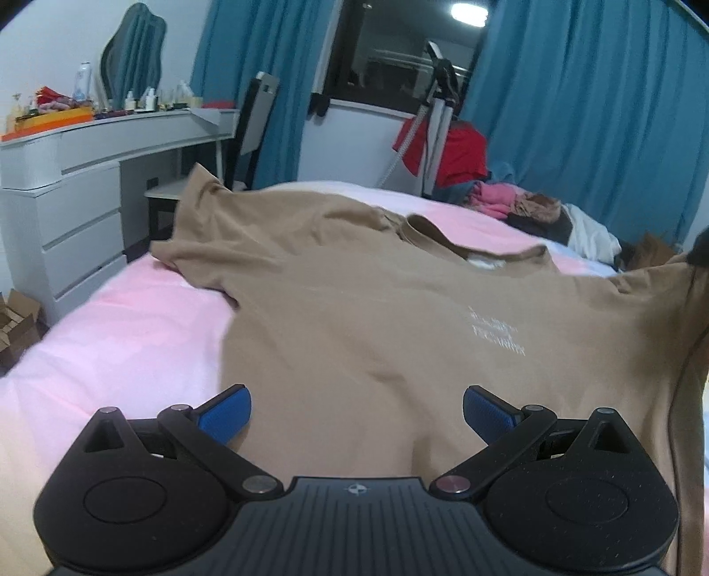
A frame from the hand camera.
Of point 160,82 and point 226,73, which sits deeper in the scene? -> point 226,73
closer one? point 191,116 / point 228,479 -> point 228,479
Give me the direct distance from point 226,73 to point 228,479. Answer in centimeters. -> approx. 196 cm
